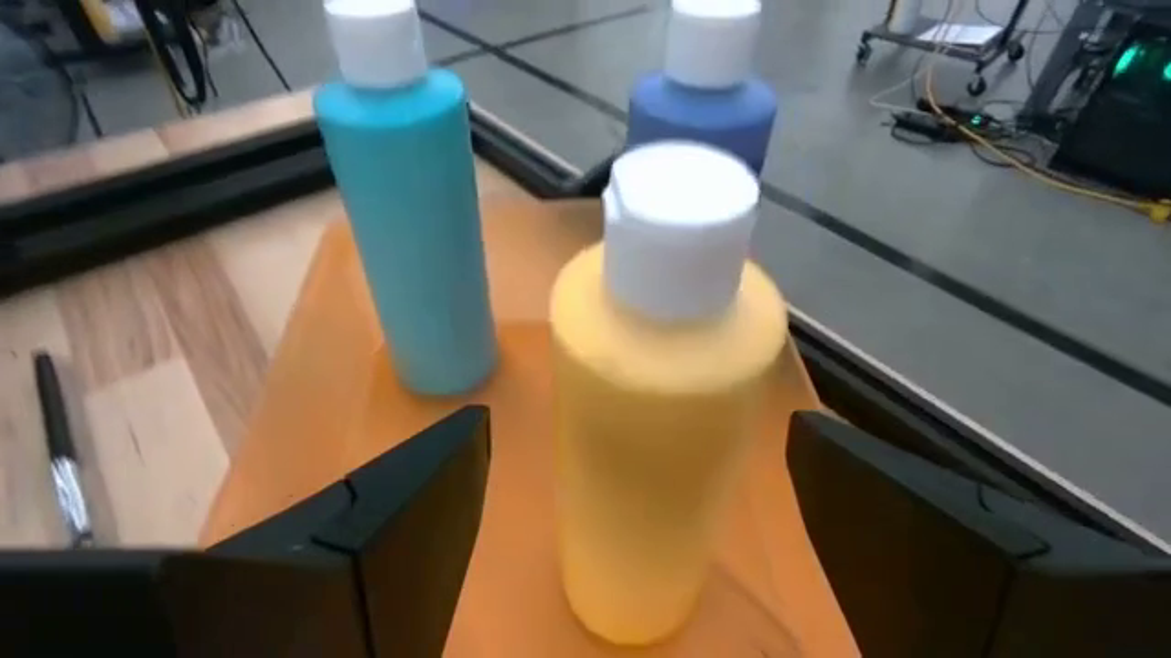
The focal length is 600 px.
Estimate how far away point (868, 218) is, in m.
1.93
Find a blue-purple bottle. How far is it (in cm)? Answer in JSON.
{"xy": [701, 101], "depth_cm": 19.0}
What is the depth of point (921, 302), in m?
1.63
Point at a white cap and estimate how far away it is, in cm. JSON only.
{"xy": [681, 198], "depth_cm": 10.3}
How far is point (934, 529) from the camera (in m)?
0.07
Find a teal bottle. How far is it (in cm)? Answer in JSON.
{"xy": [392, 110], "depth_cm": 18.9}
